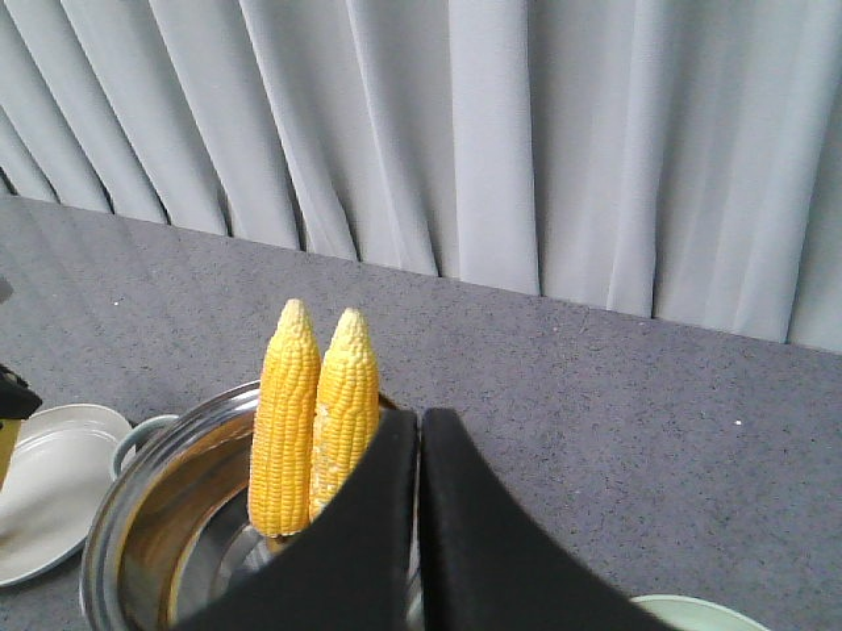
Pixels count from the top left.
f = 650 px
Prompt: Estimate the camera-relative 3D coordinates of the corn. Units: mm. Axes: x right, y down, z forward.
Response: (-102, 107, 480)

